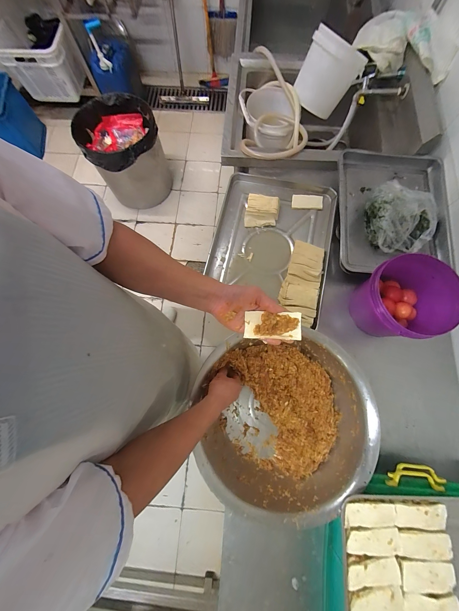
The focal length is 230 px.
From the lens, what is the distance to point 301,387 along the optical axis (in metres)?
0.666

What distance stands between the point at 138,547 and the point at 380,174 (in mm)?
2194

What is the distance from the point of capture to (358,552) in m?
0.501

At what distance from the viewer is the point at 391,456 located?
710mm

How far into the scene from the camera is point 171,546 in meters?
1.278

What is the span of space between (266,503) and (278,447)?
157mm

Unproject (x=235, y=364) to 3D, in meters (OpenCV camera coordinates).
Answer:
(0.017, 0.174, 0.667)

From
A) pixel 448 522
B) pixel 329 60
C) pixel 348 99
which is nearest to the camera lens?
pixel 448 522

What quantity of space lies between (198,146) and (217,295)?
1893 millimetres

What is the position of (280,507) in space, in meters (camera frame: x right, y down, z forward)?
(0.126, 0.498, 0.563)

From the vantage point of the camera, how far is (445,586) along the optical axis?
0.491 m

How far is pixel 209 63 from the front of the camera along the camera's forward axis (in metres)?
1.858

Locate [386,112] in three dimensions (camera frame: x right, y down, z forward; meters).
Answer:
(0.662, -0.817, 0.967)

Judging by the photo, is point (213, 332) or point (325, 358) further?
point (213, 332)

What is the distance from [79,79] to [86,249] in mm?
2231

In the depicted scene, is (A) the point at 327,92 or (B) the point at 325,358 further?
(A) the point at 327,92

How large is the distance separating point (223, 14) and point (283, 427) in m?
2.460

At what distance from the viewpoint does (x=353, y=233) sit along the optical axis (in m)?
0.848

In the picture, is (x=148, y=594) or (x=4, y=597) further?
(x=148, y=594)

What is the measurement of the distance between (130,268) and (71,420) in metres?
0.258

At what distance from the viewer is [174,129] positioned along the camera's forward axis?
1.869 metres

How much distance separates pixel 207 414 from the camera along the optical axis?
1.616ft

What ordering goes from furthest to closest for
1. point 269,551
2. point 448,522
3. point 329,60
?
point 329,60
point 269,551
point 448,522
